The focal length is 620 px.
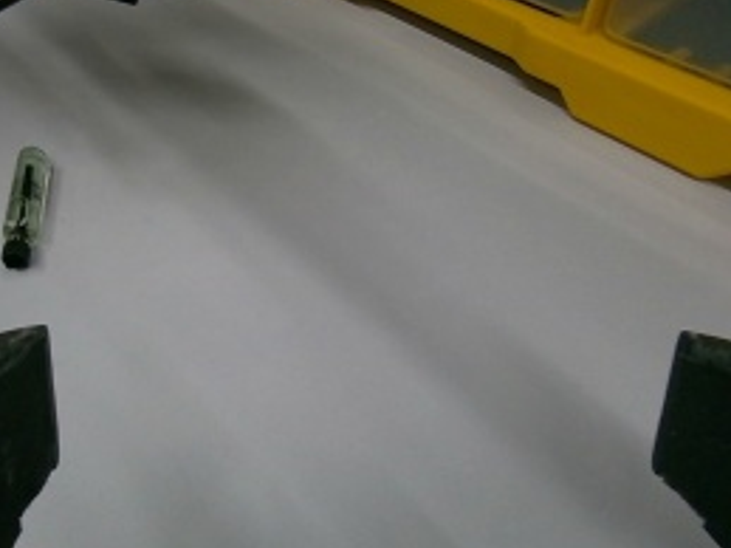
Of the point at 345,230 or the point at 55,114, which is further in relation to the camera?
the point at 55,114

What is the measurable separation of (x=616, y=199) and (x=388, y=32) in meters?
0.13

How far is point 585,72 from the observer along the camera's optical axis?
224 millimetres

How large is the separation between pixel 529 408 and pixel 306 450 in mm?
56

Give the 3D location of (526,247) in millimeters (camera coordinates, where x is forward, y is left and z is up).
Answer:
(193, -48, 8)

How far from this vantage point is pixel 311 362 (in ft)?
0.53

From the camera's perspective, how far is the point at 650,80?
0.694ft

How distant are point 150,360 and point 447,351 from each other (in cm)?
8.0

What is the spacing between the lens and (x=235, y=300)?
0.17m

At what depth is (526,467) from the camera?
145 mm

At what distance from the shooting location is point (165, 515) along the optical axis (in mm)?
133

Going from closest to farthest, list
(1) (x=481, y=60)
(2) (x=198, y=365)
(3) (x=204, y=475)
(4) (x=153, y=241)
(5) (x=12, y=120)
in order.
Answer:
1. (3) (x=204, y=475)
2. (2) (x=198, y=365)
3. (4) (x=153, y=241)
4. (5) (x=12, y=120)
5. (1) (x=481, y=60)

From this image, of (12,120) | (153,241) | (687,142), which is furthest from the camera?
(12,120)

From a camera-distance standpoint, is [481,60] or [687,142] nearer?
[687,142]

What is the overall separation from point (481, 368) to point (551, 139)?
0.340 feet

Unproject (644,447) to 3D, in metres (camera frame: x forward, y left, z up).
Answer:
(0.150, -0.065, -0.041)

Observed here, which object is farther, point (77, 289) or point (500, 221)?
point (500, 221)

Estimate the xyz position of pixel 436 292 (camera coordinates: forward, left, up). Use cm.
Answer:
(18.0, -2.0, -0.5)

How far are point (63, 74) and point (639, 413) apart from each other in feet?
0.82

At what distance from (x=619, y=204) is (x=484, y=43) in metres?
0.09

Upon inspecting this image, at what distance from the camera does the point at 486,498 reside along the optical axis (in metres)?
0.14

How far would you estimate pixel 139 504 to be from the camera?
0.13m

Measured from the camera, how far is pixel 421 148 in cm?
22.4
